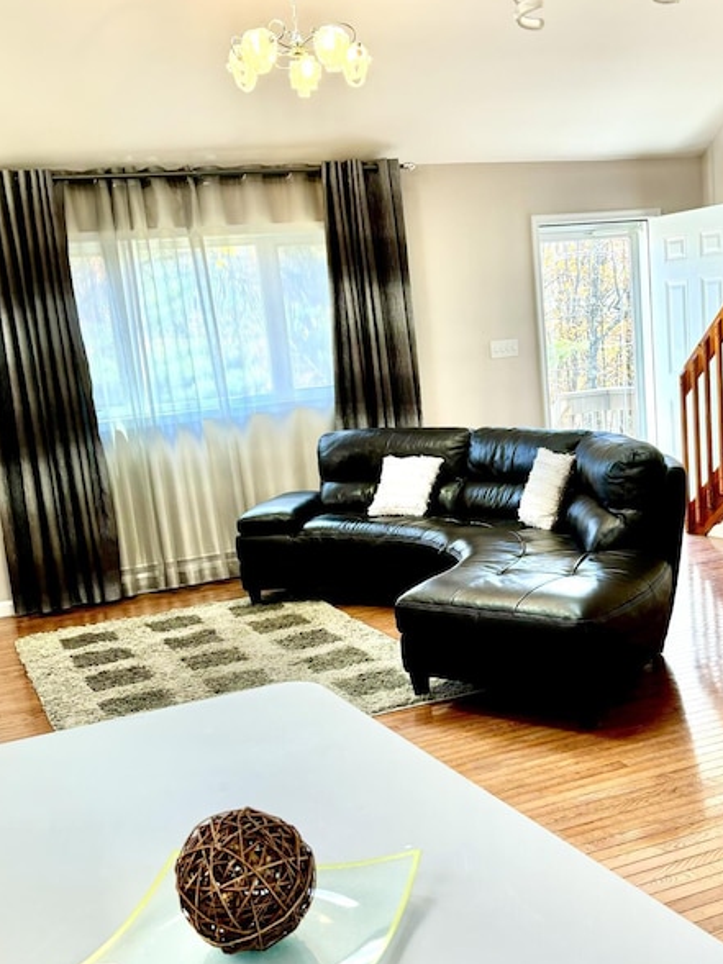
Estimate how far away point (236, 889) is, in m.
1.128
